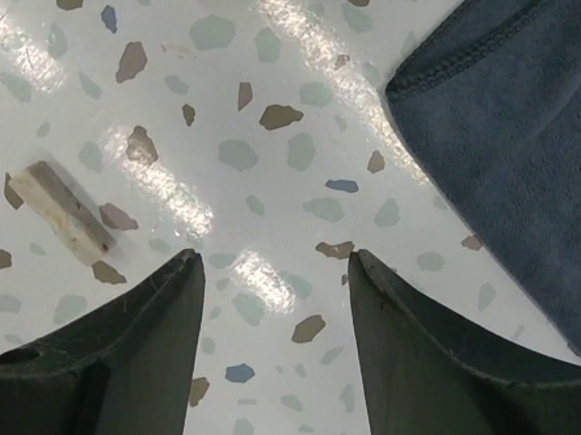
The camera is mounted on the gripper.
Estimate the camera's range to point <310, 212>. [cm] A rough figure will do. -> Depth: 26 centimeters.
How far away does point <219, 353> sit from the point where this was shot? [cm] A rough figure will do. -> Looks like 28 centimeters.
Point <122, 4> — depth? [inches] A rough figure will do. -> Somewhere near 9 inches.
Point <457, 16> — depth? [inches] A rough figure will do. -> Estimated at 9 inches.
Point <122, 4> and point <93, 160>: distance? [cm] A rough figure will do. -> Estimated: 7 centimeters.
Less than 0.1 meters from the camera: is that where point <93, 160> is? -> no
